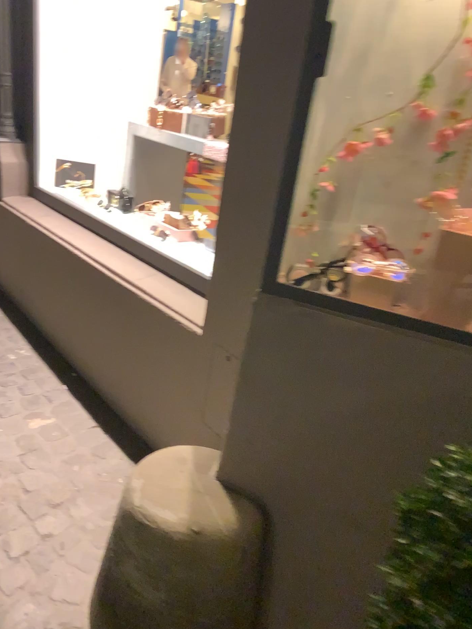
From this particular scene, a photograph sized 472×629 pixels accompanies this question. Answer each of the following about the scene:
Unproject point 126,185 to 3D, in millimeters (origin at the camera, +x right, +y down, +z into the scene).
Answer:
(-623, -733, 3019)

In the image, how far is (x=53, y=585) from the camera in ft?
4.75

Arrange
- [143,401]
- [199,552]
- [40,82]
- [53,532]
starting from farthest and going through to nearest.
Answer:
[40,82], [143,401], [53,532], [199,552]

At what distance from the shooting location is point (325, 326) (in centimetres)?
115

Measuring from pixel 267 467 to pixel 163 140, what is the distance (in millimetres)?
1840

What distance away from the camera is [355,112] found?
114cm

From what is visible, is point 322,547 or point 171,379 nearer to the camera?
point 322,547

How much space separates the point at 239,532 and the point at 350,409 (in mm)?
384

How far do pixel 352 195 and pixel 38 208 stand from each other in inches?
77.6

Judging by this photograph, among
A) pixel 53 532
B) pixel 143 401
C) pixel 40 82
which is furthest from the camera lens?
pixel 40 82

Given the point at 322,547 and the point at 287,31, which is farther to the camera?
the point at 322,547

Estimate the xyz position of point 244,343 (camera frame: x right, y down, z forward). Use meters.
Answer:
(0.02, 0.07, 1.23)

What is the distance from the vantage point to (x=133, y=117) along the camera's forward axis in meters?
3.06

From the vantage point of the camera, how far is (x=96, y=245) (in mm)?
2316

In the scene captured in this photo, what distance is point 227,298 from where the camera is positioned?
1564 millimetres

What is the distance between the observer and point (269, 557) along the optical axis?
1.32m

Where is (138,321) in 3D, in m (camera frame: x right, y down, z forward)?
(-0.36, 0.02, 1.95)

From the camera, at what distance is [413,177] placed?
115 centimetres

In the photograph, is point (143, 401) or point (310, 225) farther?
point (143, 401)

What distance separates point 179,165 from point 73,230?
2.32 feet

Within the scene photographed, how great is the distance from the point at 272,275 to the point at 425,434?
501mm

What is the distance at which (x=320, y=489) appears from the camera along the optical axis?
4.14 feet

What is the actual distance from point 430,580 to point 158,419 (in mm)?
1312
